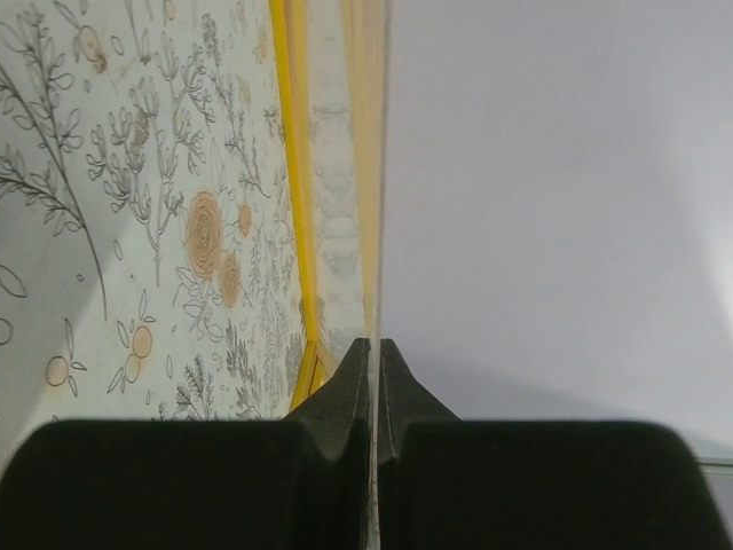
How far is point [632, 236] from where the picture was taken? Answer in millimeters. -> Roughly 527mm
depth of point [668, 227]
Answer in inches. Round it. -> Roughly 20in
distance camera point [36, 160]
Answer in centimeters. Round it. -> Roughly 12cm
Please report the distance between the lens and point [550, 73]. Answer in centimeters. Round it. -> Roughly 40cm
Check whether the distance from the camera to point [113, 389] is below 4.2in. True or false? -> False
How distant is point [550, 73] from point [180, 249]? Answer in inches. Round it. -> Roughly 13in
